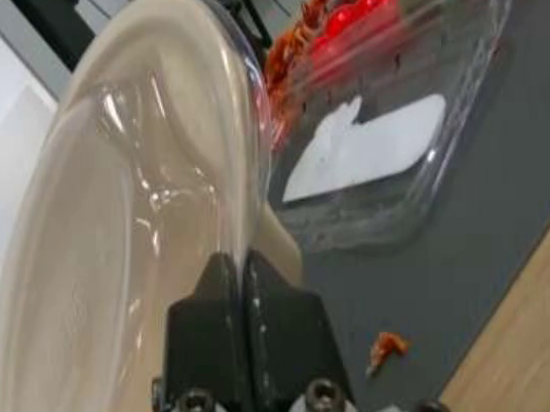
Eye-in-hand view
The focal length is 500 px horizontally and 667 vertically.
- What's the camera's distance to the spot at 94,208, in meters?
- 0.208 meters
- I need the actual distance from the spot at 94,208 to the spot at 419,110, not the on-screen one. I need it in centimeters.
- 15.7 centimeters
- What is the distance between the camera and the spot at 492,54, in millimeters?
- 241 millimeters
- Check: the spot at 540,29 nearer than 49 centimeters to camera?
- Yes
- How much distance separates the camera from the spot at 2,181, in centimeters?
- 63.8 centimeters
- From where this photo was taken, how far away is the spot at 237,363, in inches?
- 4.2 inches
